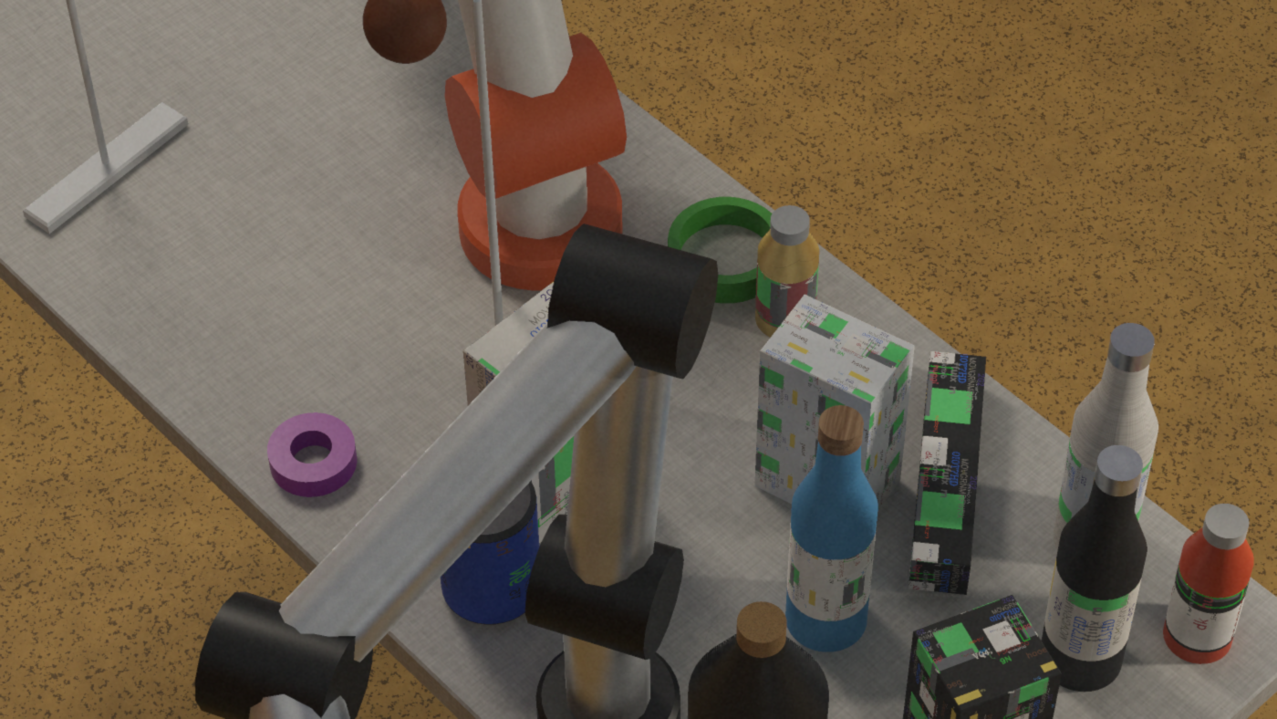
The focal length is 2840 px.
Can you tell how far the surface at (1065,335) is from the camera? Round it.
About 338 cm.
Kindly provide the distance between the box at pixel (948,474) and the bottle at pixel (1209,587). Round it.
About 23 cm.
I need the actual distance from the surface at (88,182) to the surface at (1065,335), not the on-screen one. Round it.
About 141 cm.
Estimate the camera's range to the box at pixel (948,474). Round it.
About 212 cm.
Ranking the bottle at pixel (1209,587) and the surface at (179,283) by distance from the camera, which comes out farther?
The surface at (179,283).
The surface at (347,370) is how far from the camera? Round it.
About 224 cm.
What is the true 3D distance from the surface at (1169,633) to the surface at (347,370)? Round it.
About 67 cm.
